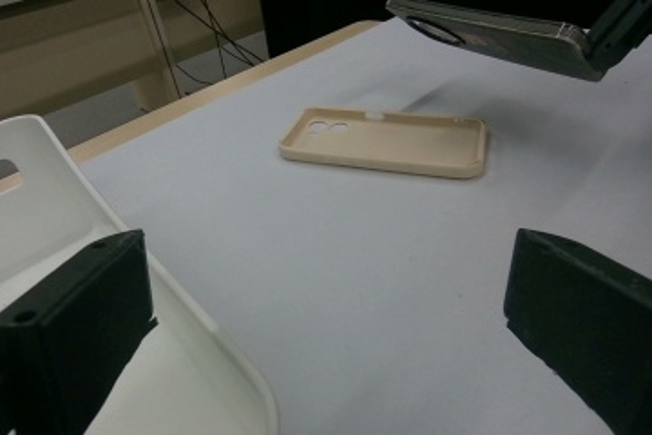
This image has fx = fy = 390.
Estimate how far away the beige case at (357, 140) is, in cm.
33.3
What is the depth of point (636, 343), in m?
0.064
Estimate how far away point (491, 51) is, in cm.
31.4
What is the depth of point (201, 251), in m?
0.275
